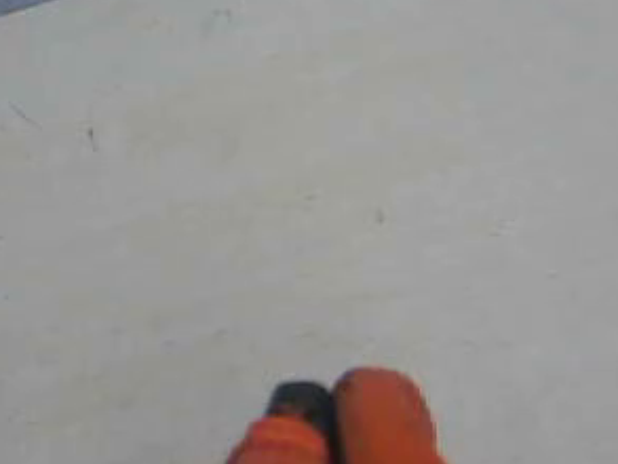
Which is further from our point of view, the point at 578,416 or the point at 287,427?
the point at 578,416

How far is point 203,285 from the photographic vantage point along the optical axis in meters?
0.373

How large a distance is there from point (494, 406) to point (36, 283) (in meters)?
0.182

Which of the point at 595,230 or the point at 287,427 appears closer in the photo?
the point at 287,427

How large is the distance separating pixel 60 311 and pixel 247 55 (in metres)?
0.161

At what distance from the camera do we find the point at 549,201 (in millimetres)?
364

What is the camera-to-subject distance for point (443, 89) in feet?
1.394

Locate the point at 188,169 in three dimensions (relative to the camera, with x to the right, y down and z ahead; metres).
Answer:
(-0.049, -0.026, 0.426)

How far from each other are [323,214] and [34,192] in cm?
13.2

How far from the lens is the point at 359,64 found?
1.488 feet

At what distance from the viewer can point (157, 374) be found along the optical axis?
347mm

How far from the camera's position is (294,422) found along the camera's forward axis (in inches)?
4.08

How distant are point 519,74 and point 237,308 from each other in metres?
0.155

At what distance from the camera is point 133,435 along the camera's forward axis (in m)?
0.331

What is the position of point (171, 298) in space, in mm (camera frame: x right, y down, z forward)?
(-49, 23, 372)

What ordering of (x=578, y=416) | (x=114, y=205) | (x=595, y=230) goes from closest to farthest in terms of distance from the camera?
(x=578, y=416) → (x=595, y=230) → (x=114, y=205)

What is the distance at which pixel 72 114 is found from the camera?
47.8 centimetres

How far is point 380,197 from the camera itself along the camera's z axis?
0.385 m

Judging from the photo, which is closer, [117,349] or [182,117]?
[117,349]

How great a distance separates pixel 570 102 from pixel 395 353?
0.135 m

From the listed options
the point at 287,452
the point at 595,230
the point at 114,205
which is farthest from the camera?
the point at 114,205

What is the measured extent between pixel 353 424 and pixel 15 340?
0.968 feet

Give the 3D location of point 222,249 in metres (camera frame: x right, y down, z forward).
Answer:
(-0.032, 0.007, 0.385)
